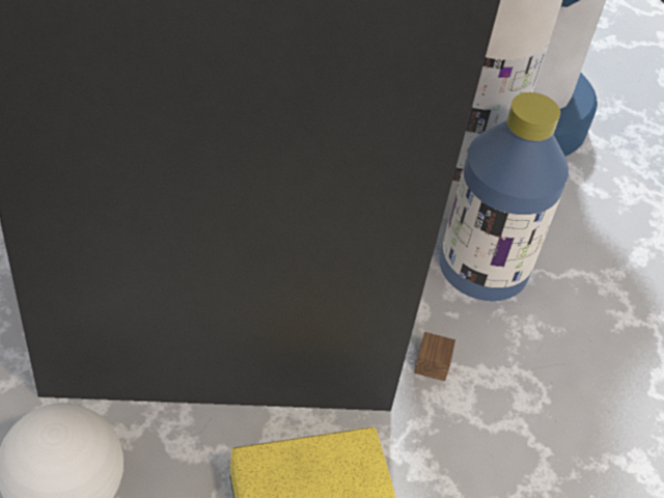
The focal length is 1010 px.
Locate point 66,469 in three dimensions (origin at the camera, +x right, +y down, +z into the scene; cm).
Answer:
(-13.6, 11.3, 52.1)

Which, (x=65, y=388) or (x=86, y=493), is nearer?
(x=86, y=493)

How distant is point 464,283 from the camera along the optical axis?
69.7 cm

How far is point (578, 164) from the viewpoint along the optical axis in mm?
804

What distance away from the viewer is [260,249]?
0.517 metres

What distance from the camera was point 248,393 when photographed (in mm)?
617

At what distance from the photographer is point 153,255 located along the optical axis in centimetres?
51.9

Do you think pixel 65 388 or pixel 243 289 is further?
pixel 65 388

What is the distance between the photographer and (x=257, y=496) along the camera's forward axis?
0.552 m

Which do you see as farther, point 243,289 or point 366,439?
point 366,439

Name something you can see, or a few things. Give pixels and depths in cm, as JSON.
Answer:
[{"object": "ball", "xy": [60, 455], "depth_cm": 52.2}, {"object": "bottle", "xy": [505, 201], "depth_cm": 62.9}, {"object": "block", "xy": [435, 356], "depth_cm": 64.4}]

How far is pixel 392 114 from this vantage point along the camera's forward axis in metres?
0.450

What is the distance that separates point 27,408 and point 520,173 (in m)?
0.331

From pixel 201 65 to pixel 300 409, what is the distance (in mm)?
270

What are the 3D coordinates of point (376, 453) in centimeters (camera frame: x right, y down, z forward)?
(2.5, 11.7, 57.7)

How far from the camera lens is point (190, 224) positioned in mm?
502

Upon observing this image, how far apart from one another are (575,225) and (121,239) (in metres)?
0.381

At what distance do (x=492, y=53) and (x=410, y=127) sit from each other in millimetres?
202
